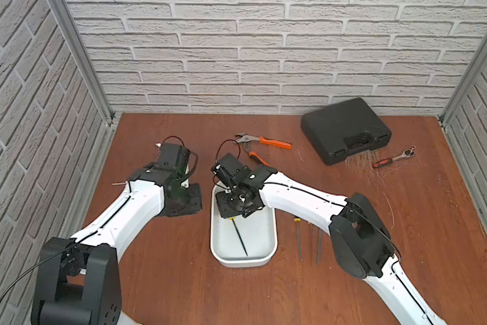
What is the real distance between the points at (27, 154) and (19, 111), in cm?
10.5
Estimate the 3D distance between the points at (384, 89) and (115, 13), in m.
0.857
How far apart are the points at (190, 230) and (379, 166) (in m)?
0.593
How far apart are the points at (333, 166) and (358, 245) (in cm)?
51.6
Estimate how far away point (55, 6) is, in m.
0.931
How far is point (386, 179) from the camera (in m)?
1.074
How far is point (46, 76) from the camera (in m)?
0.912
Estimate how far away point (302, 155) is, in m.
1.125
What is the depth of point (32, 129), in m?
0.853
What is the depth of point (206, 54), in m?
1.086
